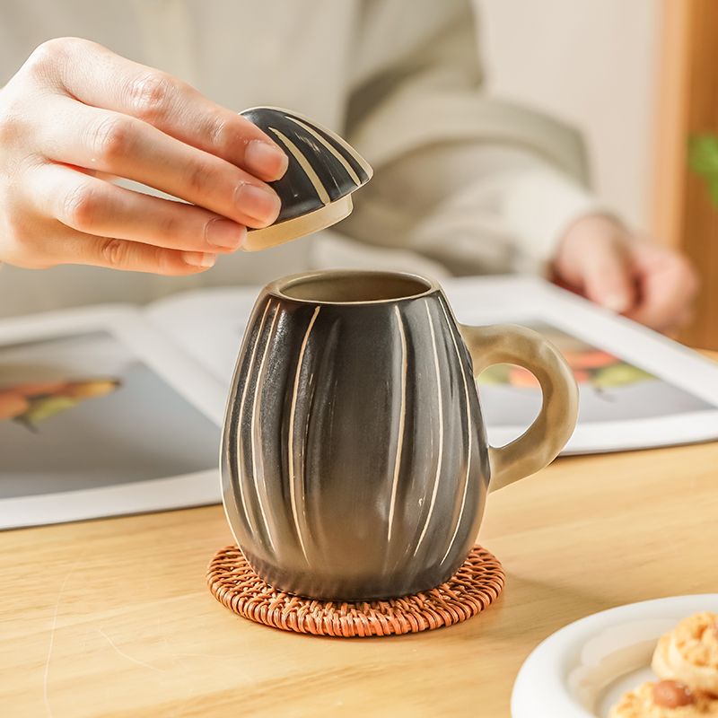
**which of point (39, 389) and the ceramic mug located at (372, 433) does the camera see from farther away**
point (39, 389)

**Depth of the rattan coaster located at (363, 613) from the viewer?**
16.6 inches

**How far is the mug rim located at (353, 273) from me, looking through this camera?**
17.9 inches

